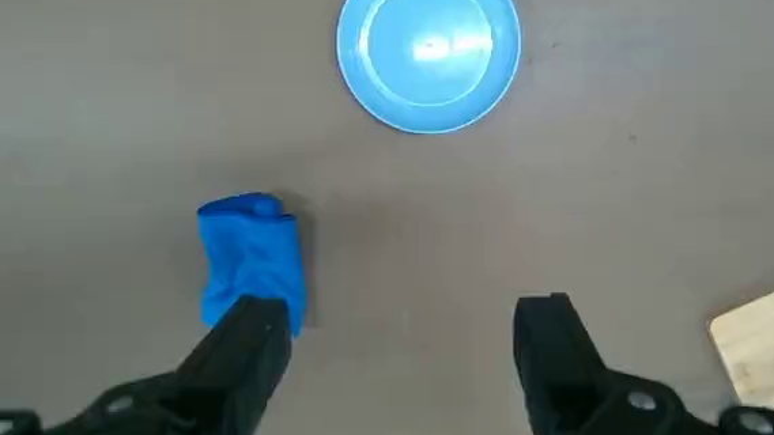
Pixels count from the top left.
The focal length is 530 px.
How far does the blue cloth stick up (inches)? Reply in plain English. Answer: The blue cloth stands 1.5 inches high.
